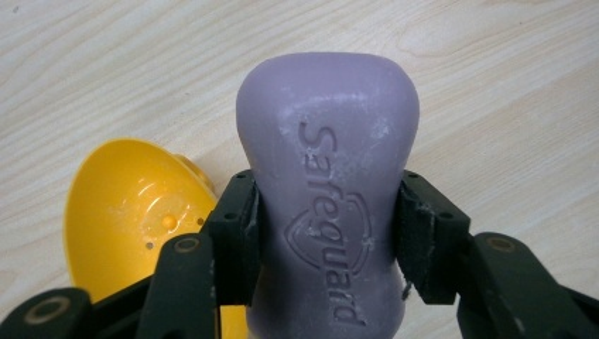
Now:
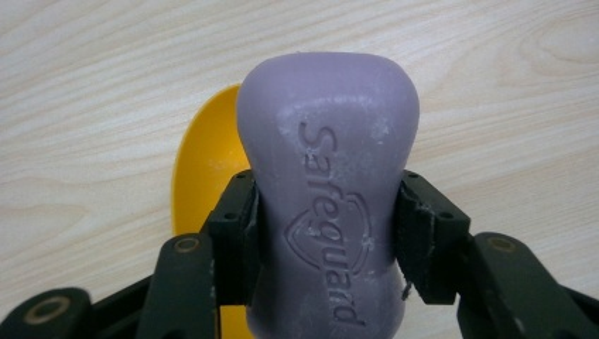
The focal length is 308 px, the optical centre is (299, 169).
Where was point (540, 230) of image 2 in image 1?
hidden
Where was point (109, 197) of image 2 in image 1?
[28, 252]
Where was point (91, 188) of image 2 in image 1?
[8, 248]
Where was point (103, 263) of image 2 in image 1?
hidden
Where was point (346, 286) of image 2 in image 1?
moved
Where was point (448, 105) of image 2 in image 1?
hidden
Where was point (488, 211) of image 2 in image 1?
hidden
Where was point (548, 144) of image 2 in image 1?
[423, 135]
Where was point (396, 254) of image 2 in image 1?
on the gripper
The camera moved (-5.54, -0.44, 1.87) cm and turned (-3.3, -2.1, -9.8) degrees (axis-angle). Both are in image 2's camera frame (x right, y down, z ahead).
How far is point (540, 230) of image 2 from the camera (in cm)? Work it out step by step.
In image 1: hidden, so can't triangulate
Estimated depth ≈ 18.4 cm
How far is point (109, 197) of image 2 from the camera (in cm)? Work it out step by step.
In image 1: (28, 252)
Lens distortion: small
Without the rotation = (28, 252) rotated by (3.3, 2.1, 9.8) degrees = (42, 187)
Disparity in x = 42 − 109 = -67 px
Pixels from centre = 42 − 299 = -257 px
Depth = (focal length × move right − pixels from centre × move ahead) ÷ disparity = (308 × (-5.54) − (-257) × 1.87) ÷ (-67) = (-1706.32 − (-480.59)) ÷ (-67) = -1225.73 ÷ (-67) = 18.3 cm
